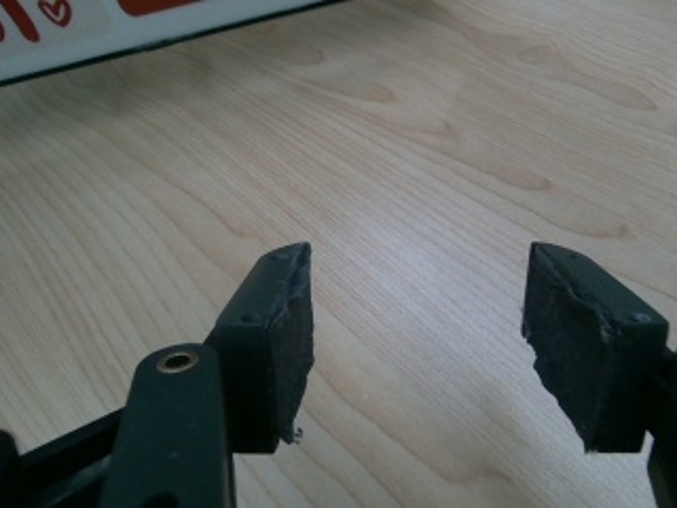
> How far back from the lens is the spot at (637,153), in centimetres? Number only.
17.0
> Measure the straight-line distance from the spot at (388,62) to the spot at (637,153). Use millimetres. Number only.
121
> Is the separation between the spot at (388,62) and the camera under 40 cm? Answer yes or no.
yes
